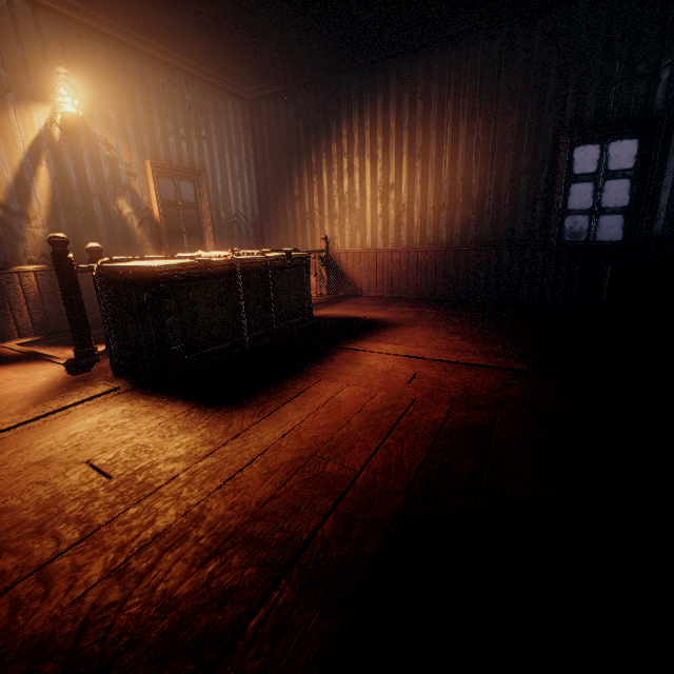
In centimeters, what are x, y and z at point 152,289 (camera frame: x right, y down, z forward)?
(-142, -37, 259)

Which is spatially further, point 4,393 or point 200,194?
point 200,194

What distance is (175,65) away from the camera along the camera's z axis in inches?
207

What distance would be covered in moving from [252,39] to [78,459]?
19.8 ft

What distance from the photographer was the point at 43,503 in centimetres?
141

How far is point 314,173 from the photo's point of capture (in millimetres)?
6418

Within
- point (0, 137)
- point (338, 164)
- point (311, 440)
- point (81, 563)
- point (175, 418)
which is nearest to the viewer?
point (81, 563)

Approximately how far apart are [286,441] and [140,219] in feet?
16.1

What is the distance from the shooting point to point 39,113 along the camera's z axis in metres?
4.00

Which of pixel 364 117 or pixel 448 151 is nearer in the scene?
pixel 448 151

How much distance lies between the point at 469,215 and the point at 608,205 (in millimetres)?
11837

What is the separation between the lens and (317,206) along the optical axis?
6.56 m

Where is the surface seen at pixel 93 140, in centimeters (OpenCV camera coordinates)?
(-325, -262, 449)

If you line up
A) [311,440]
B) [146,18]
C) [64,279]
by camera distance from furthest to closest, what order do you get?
1. [146,18]
2. [64,279]
3. [311,440]

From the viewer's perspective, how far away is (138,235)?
5129mm

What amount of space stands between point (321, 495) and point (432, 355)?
6.12ft

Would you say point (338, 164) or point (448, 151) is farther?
point (338, 164)

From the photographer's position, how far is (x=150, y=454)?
1717 millimetres

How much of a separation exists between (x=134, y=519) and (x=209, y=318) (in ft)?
6.34

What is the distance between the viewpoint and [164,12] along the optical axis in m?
4.36

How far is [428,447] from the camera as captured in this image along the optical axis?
169cm

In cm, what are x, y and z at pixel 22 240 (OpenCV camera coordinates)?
(-371, -114, 398)

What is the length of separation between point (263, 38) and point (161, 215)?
3033 mm
